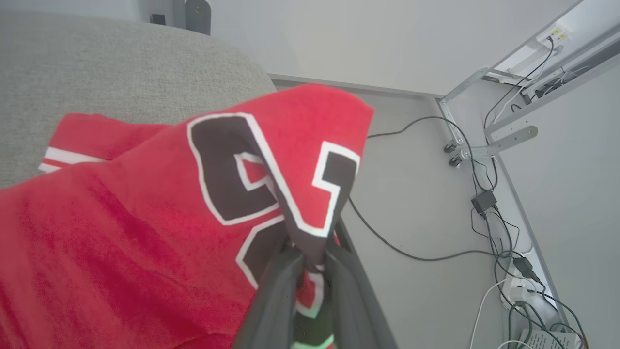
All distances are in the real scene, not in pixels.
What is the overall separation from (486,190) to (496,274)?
0.802 ft

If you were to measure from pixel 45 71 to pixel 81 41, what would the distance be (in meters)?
0.05

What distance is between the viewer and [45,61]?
0.21 m

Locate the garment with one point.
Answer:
(146, 218)

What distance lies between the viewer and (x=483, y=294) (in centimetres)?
60.1

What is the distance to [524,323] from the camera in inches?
23.57

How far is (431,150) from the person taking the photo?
0.74 meters

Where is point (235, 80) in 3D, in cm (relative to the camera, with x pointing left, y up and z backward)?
(9.1, 11.2, -29.1)

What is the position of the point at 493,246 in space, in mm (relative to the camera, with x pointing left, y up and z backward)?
(-526, -213, -669)

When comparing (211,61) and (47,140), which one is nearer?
(47,140)

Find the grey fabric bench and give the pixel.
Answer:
[97,62]

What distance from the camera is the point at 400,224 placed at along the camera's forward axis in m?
0.60

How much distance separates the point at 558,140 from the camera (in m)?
0.62

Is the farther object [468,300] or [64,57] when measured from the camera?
[468,300]

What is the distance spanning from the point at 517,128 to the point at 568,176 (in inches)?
7.11

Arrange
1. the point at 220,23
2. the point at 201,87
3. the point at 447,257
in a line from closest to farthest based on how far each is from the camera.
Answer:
the point at 201,87 → the point at 220,23 → the point at 447,257

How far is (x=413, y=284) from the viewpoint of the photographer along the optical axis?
0.54 meters

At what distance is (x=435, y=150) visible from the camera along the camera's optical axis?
0.74 metres

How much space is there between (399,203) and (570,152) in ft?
1.56
